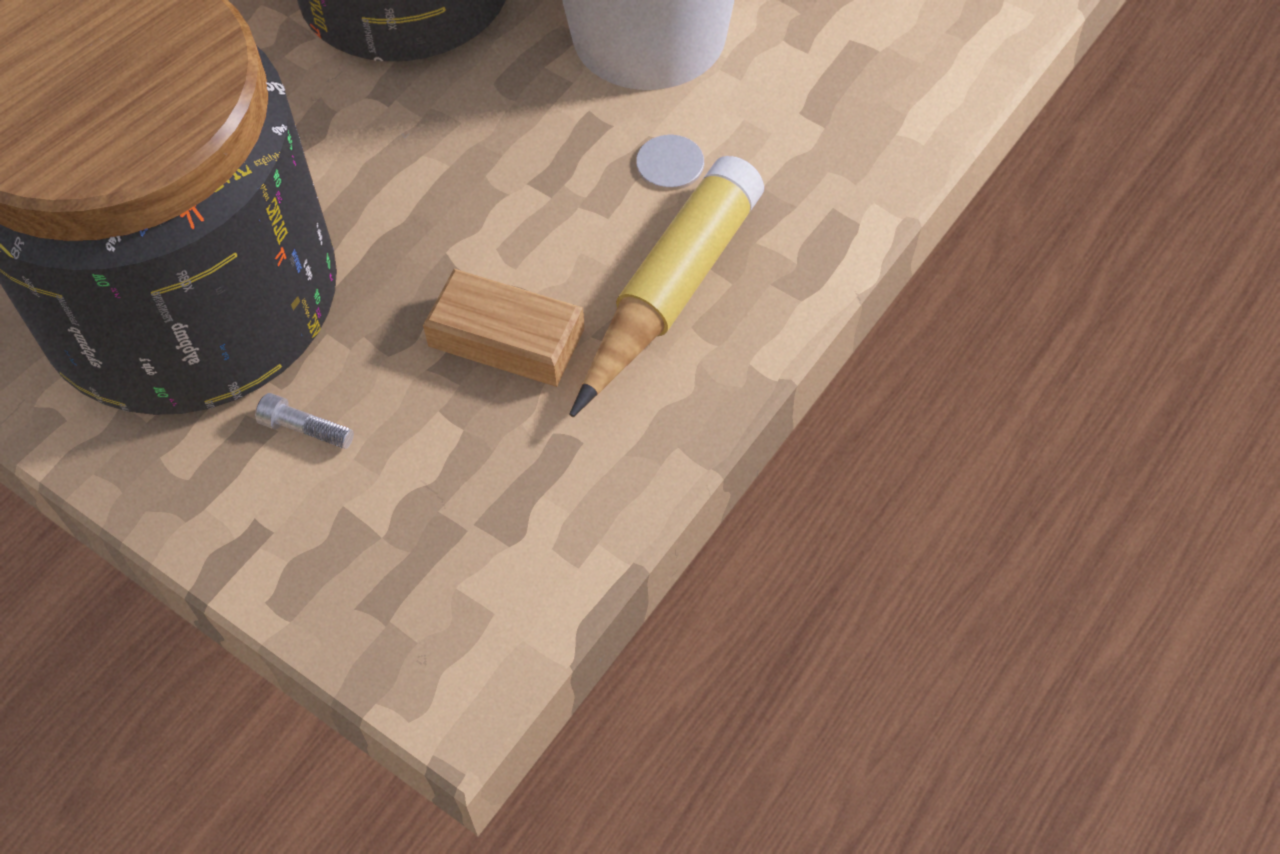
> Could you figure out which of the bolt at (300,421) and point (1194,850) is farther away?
point (1194,850)
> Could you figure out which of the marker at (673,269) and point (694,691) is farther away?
point (694,691)
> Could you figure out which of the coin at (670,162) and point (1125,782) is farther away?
point (1125,782)
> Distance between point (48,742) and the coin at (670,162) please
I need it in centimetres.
83.5
